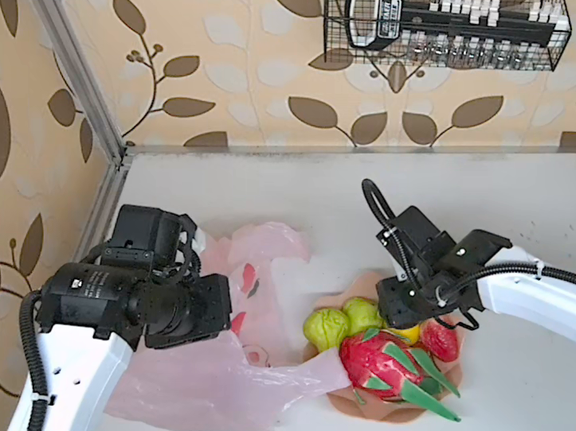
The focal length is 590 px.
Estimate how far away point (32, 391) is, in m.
0.433
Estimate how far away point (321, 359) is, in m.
0.750
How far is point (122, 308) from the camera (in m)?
0.479
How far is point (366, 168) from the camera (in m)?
1.208
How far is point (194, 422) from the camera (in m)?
0.776
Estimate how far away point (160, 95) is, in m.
1.167
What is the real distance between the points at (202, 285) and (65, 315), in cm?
18.7
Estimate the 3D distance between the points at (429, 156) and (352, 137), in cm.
16.7
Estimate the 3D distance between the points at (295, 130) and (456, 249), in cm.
65.2
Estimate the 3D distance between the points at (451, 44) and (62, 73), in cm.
71.4
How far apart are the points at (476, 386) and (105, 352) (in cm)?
62.3
